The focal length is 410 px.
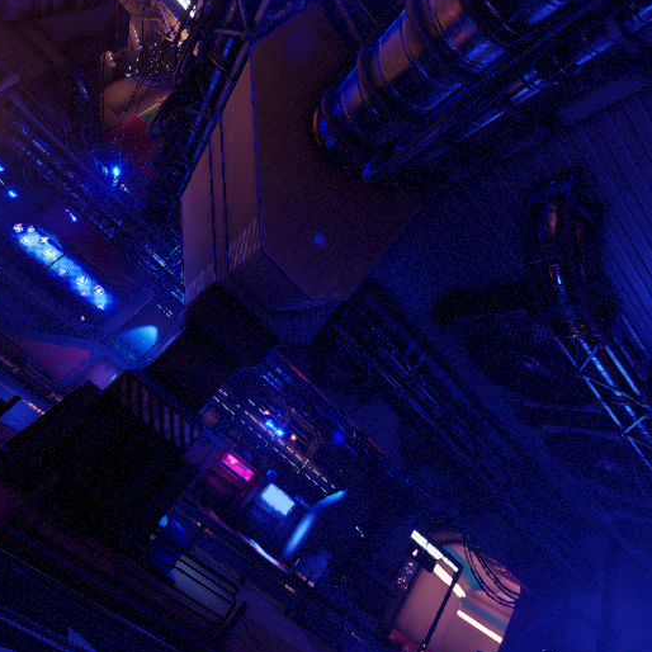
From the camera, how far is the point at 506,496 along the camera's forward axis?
1903cm

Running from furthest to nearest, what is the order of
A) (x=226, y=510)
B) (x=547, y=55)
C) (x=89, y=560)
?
1. (x=226, y=510)
2. (x=89, y=560)
3. (x=547, y=55)

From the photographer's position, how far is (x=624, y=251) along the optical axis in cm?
1001

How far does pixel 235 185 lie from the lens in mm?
11207

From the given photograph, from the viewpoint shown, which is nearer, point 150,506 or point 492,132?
point 492,132

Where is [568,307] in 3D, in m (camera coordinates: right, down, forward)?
(5.40, -0.41, 9.00)

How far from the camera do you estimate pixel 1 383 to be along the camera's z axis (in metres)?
20.6

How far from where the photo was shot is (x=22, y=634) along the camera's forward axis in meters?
5.91

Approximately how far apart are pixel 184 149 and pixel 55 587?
70.8ft

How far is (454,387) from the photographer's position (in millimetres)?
20068

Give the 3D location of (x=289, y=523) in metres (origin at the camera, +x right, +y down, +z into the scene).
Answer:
(-3.43, 18.74, 38.63)

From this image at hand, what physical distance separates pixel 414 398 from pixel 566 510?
45.8 ft

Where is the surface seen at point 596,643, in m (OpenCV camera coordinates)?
(13.90, 16.30, 20.84)

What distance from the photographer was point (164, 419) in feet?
40.1

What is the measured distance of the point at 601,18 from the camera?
5720mm

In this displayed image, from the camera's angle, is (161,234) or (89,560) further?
(161,234)

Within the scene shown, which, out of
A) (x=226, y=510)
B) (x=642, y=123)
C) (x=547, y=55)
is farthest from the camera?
(x=226, y=510)

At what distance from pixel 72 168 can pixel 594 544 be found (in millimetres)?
39715

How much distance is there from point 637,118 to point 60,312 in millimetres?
41767

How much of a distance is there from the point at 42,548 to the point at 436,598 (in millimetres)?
45098

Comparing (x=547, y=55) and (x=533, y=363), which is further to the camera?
(x=533, y=363)

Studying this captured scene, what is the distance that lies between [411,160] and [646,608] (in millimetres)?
27301

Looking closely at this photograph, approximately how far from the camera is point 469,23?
21.1 ft
